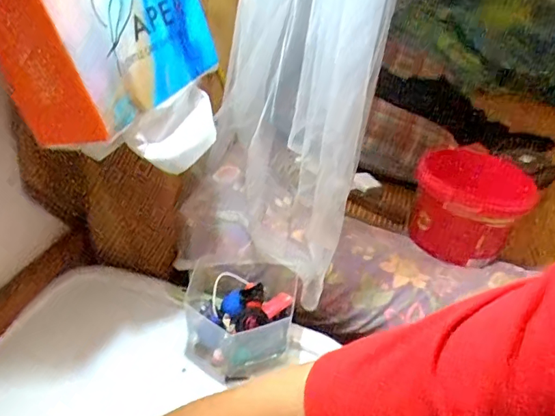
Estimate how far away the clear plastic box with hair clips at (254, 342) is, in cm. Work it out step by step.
Endpoints: (240, 263), (239, 380)
Real size ≈ 13.5 cm
Apparent size = √((240 - 239)² + (380 - 263)²) = 117 px
Focal length ≈ 480 px
Distance = focal length · real size / apparent size = 480 · 13.5 / 117 = 55.4 cm
